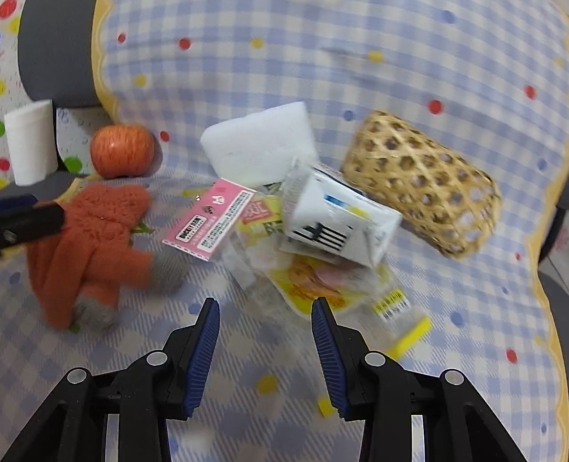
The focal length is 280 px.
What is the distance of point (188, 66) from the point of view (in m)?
0.222

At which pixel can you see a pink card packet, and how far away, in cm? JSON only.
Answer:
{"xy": [212, 219], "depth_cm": 20.0}

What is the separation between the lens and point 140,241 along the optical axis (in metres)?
0.199

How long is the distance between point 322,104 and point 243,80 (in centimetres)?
7.8

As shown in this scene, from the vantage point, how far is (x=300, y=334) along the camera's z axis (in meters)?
0.156

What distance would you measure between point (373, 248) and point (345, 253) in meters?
0.018

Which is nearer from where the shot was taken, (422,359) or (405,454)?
(405,454)

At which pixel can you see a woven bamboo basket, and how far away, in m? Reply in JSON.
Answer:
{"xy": [423, 183], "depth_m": 0.188}

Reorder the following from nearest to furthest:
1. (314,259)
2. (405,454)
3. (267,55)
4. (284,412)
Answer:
1. (405,454)
2. (284,412)
3. (314,259)
4. (267,55)

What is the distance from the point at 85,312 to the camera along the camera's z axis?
5.26 inches

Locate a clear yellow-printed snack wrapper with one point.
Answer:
(324,278)

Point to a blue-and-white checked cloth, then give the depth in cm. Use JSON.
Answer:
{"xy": [351, 22], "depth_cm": 19.4}

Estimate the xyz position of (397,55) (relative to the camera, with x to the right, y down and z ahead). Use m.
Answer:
(0.106, -0.160, 0.201)

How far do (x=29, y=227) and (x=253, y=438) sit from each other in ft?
0.507

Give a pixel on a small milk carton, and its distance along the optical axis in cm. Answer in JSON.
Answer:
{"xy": [344, 224], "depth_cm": 16.4}

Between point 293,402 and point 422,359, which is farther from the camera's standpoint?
point 422,359

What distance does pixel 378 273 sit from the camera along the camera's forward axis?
0.184 metres

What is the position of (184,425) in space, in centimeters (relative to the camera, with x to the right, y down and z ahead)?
(-4.8, 9.6, 10.5)

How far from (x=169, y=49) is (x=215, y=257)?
0.684 feet

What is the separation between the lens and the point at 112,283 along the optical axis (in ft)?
0.490

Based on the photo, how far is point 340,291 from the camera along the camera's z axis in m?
0.168

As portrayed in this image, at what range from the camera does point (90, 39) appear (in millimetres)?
200
